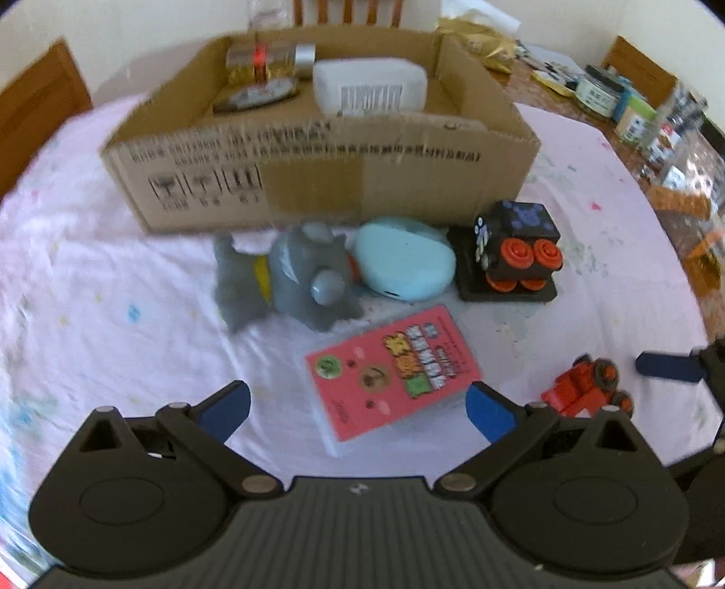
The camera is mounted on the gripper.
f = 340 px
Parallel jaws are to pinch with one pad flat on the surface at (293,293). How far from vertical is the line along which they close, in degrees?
roughly 60 degrees
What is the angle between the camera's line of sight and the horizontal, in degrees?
roughly 60 degrees
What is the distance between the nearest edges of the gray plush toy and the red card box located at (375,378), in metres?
roughly 0.011 m
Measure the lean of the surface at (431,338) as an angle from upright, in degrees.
roughly 87 degrees
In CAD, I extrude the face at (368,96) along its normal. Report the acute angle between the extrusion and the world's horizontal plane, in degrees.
roughly 11 degrees
